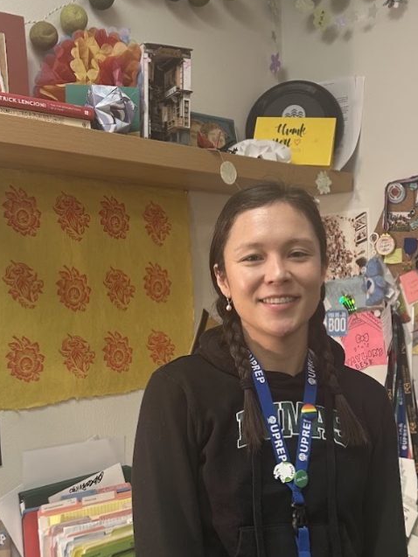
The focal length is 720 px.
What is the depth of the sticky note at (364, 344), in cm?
203.3
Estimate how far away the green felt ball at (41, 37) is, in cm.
166.7
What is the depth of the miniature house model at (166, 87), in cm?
171.3
